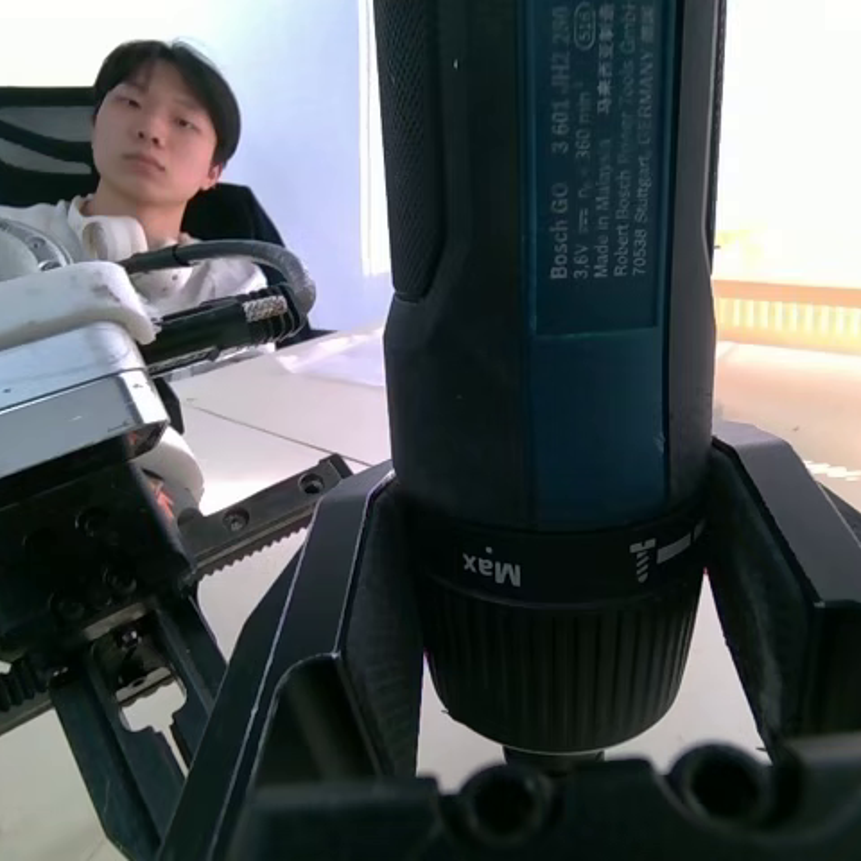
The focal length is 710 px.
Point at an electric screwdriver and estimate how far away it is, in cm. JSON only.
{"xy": [549, 133], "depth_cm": 6.1}
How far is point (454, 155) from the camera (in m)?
0.064
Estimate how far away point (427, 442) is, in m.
0.076
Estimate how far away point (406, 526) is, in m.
0.085
